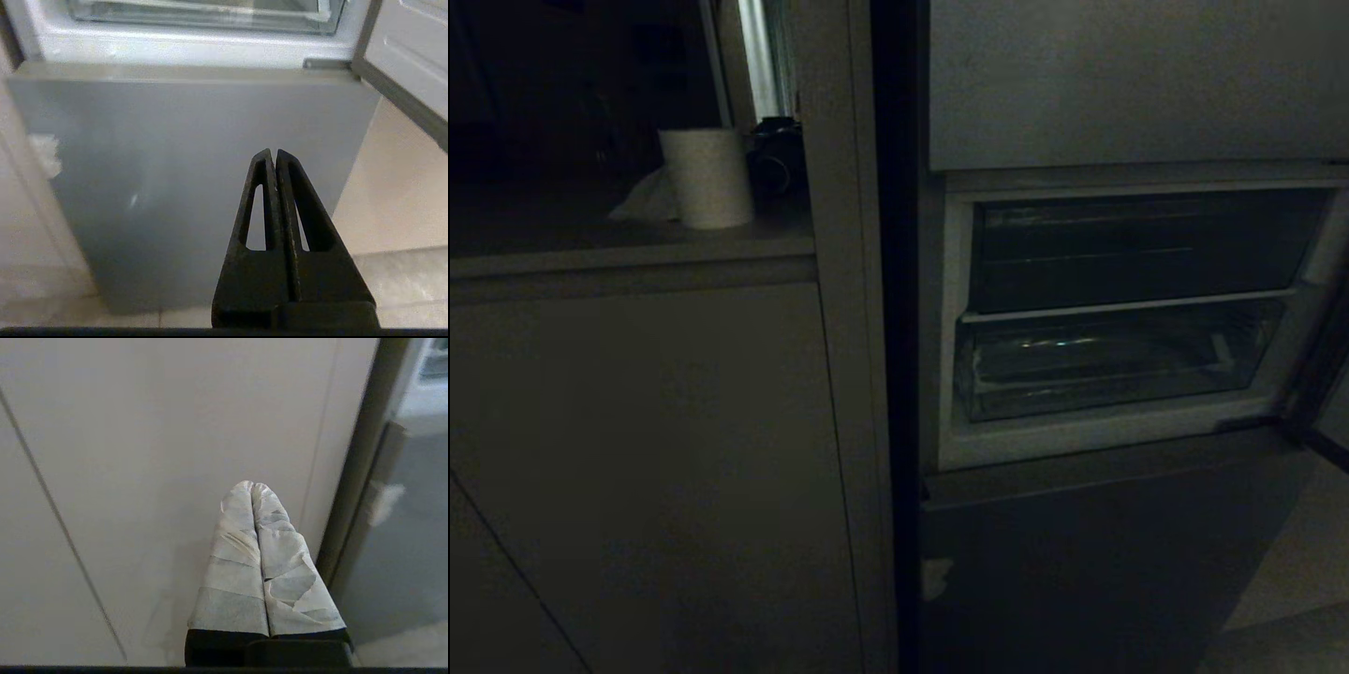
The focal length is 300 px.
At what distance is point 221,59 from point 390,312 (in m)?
0.986

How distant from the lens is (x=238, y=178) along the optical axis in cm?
62.6

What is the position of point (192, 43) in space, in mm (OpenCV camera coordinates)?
(-50, -205, 503)

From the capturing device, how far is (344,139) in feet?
1.950

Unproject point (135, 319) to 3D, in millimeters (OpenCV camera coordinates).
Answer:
(-275, 478, 967)

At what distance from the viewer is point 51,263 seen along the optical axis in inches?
33.12

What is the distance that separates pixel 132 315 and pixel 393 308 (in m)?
0.865

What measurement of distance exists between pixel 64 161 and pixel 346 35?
1.781 ft

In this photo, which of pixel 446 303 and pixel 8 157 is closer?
pixel 8 157

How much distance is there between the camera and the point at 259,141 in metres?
0.568

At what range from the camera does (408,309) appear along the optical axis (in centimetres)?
97.3

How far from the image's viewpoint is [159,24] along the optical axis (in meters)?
0.490

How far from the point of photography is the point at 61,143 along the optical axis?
516 mm

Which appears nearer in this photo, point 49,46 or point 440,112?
point 440,112

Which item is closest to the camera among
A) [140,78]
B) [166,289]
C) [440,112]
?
[440,112]

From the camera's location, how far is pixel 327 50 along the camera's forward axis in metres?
0.527

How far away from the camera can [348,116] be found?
1.834ft

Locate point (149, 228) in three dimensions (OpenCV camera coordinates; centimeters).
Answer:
(-17.0, 13.8, 71.0)

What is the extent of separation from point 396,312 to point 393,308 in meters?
0.015

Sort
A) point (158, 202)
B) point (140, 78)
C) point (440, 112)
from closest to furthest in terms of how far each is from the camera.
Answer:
1. point (440, 112)
2. point (140, 78)
3. point (158, 202)

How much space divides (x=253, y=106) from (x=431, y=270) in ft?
3.389

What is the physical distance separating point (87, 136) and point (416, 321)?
1.117 metres

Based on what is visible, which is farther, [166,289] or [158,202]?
[166,289]
